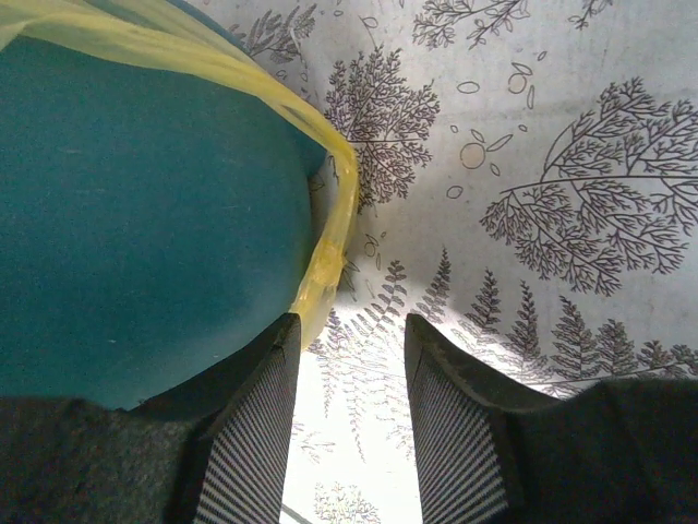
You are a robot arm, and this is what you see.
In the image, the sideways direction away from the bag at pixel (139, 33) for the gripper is right.
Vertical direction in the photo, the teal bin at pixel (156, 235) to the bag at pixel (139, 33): up.
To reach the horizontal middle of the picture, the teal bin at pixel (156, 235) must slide right.
